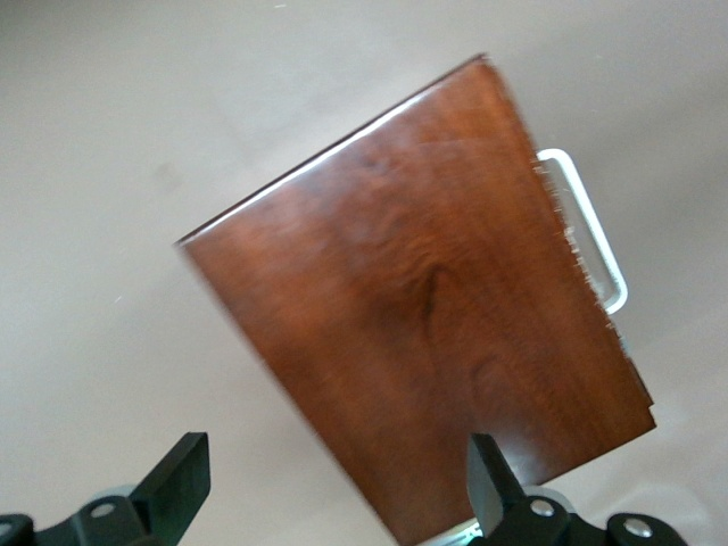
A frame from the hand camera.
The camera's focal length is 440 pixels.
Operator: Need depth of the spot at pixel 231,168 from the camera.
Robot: 20.2 in.
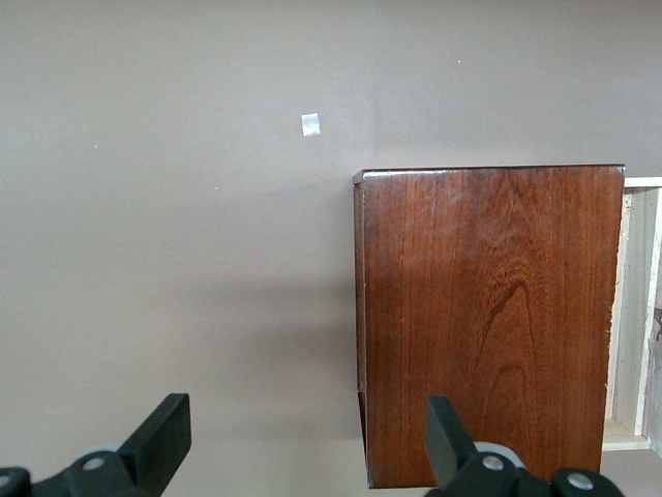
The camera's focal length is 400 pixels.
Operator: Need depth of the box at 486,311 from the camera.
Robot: 16.0 in.
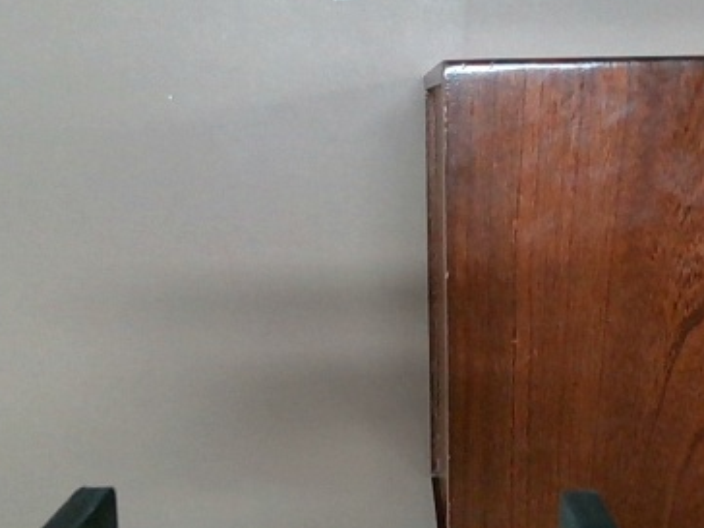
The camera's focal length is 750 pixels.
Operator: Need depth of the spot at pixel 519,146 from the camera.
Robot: 15.2 in.
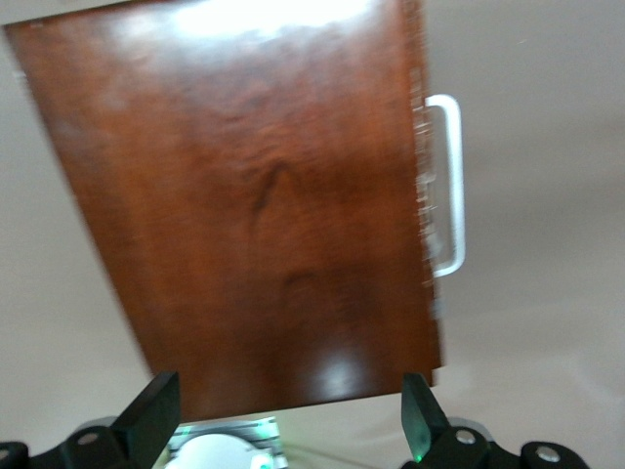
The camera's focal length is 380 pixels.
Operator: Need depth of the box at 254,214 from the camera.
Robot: 11.2 in.
